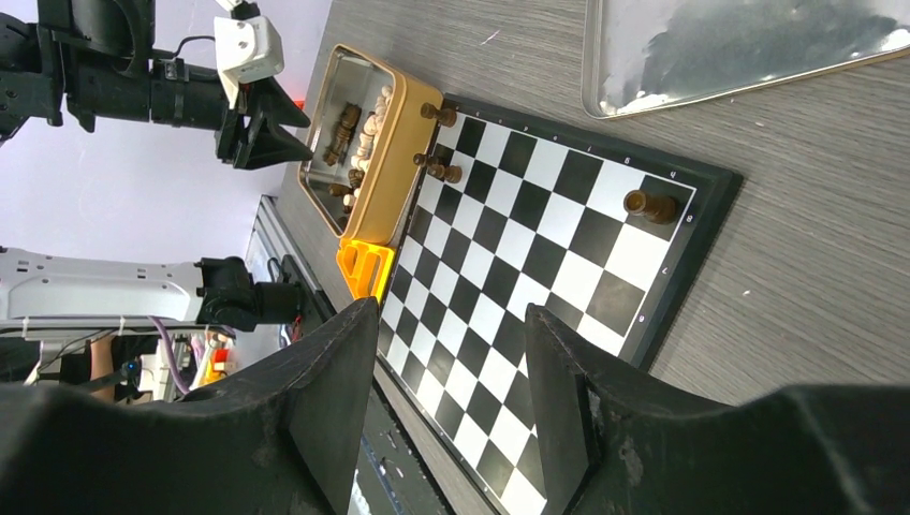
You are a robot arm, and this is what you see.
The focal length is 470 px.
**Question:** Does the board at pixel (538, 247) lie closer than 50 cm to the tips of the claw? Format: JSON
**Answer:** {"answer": true}

